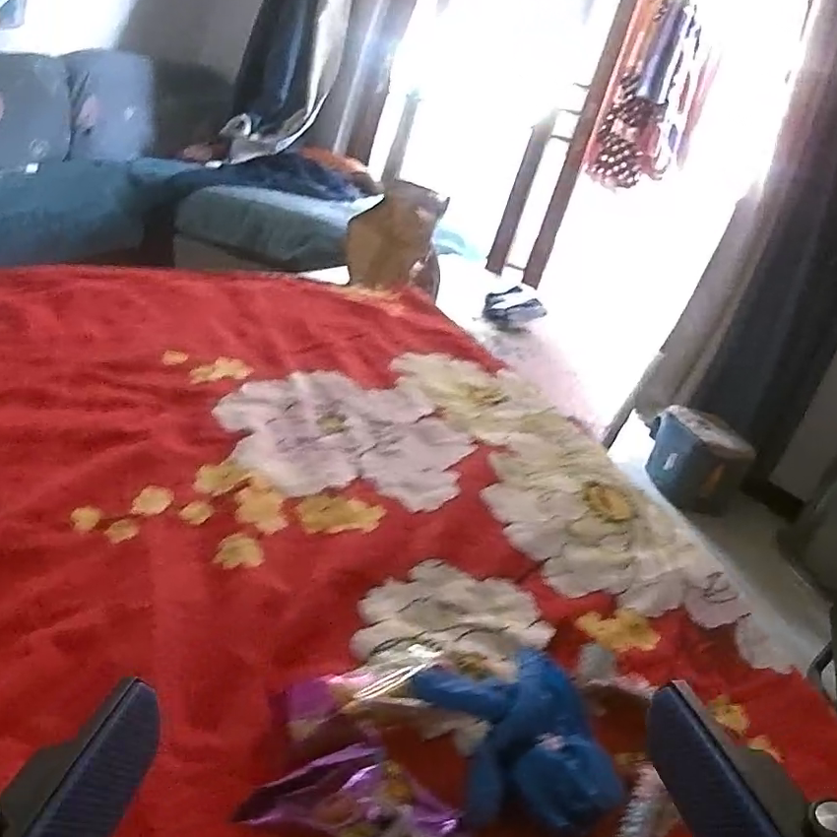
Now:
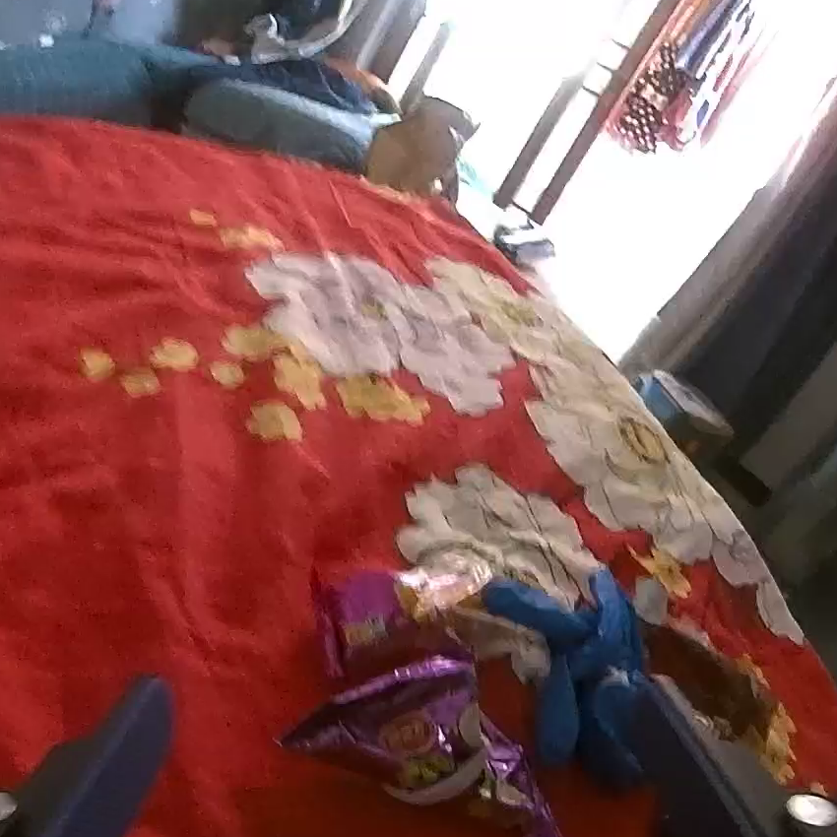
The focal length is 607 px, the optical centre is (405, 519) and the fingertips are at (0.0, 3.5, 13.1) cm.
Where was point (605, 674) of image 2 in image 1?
[535, 741]
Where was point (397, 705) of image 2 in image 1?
[324, 786]
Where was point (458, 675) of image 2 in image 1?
[368, 758]
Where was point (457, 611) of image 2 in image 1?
[388, 702]
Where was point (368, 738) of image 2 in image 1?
[306, 813]
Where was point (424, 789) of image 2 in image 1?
out of view
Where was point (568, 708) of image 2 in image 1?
[491, 776]
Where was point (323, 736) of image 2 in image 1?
[273, 813]
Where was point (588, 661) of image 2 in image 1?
[507, 733]
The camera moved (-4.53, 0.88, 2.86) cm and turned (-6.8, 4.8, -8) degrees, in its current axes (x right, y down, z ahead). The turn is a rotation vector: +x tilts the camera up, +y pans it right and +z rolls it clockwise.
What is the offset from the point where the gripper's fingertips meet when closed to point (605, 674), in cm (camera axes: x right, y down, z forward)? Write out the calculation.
Same point in image 1: (535, 741)
Lens distortion: small
With the camera's turn undone = (535, 741) rotated by (6.8, -4.8, 8) degrees = (453, 672)
Shift in x = 453 − 605 = -152 px
Pixels from centre = 453 − 405 = 48 px
Depth = (focal length × move right − pixels from centre × move ahead) ÷ shift = (607 × (-4.53) − 48 × 2.86) ÷ (-152) = (-2749.71 − 137.28) ÷ (-152) = -2886.99 ÷ (-152) = 19.0 cm
Right of the camera ≈ 6.7 cm
Down from the camera ≈ 5.1 cm
From the fingertips = (right, down, depth) − fingertips = (6.7, 5.1, 19.0) − (0.0, 3.5, 13.1) = (6.7, 1.6, 5.9) cm
Is that point where the fingertips would close? no
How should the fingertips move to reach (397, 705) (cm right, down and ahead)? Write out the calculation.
Same point in image 1: (324, 786)
Lens distortion: too large to triangulate
Depth by eye ≈ 13.8 cm
Right of the camera ≈ -0.2 cm
Down from the camera ≈ 4.4 cm
From the fingertips = (right, down, depth) − fingertips = (-0.2, 4.4, 13.8) − (0.0, 3.5, 13.1) = (-0.2, 0.9, 0.7) cm
Is that point where the fingertips would close? maybe
